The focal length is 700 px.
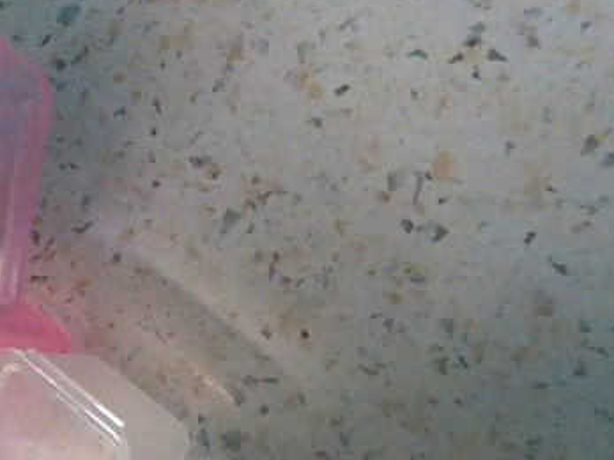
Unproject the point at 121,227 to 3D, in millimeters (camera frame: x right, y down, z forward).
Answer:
(-33, -1, 121)

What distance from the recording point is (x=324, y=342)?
0.351ft

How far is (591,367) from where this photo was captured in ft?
0.32

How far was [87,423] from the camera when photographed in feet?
0.31

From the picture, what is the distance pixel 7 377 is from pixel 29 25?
0.241ft

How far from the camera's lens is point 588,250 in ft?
0.32

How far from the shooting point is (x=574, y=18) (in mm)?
104

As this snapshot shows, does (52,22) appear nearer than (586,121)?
No

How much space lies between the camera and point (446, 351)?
0.10m

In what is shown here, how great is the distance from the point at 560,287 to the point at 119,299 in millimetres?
70

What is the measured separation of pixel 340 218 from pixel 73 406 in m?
0.05

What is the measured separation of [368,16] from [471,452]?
0.221 ft

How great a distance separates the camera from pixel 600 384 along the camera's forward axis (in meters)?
0.10

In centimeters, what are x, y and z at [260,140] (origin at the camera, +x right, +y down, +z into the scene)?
(-0.8, -1.5, 11.5)

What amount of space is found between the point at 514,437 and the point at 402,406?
0.051 ft

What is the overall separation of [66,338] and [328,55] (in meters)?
0.07

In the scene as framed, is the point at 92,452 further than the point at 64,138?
No

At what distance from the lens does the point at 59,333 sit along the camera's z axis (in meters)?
0.12

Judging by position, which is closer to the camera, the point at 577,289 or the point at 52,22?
the point at 577,289

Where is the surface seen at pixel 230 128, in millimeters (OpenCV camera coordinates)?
(-13, -17, 118)

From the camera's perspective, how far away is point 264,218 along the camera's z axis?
0.371ft
